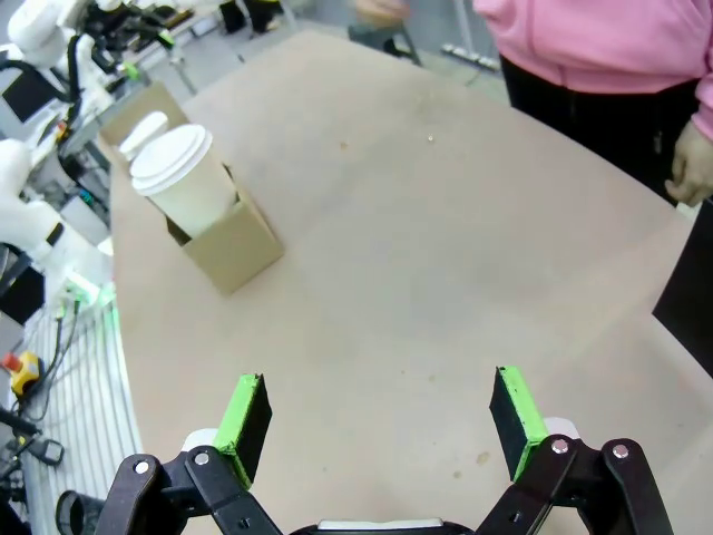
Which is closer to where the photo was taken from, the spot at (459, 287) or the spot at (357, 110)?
The spot at (459, 287).
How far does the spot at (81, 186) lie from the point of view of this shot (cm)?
~194 cm.
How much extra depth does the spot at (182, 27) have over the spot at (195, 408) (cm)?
~125 cm.
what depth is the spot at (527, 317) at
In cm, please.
~33 cm.
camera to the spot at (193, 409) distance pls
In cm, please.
~38 cm.
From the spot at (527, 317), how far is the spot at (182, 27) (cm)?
~210 cm.
